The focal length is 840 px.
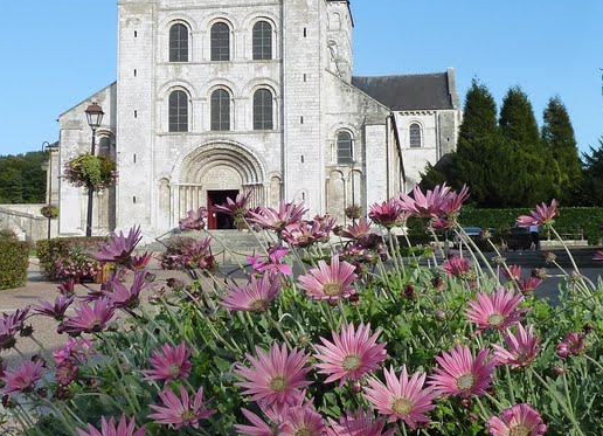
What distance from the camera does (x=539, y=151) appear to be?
174ft

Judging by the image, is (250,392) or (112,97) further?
(112,97)

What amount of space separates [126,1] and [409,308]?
127ft

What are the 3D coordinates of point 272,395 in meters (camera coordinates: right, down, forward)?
(-0.05, 0.31, 1.47)

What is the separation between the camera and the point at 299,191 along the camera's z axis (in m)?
36.9

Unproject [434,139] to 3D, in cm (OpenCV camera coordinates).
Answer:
(958, -571, 6161)

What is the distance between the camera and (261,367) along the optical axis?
154cm

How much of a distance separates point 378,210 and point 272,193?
3658cm

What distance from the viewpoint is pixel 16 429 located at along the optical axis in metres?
2.75

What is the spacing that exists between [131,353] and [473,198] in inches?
1687

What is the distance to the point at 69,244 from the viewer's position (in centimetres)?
2042

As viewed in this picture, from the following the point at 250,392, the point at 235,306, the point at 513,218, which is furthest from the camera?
the point at 513,218

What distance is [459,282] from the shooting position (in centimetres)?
256

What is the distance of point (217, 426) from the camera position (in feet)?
5.94

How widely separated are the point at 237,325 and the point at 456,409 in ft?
2.11

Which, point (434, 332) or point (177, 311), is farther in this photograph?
point (177, 311)

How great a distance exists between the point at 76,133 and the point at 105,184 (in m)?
12.0

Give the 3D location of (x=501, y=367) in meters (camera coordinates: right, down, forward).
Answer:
(0.46, 0.35, 2.00)

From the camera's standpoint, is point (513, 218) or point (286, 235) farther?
point (513, 218)

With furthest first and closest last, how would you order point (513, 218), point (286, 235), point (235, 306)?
point (513, 218) > point (286, 235) > point (235, 306)

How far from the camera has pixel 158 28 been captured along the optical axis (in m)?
39.1

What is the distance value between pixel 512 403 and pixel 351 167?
37.7m

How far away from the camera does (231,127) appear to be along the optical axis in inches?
1535
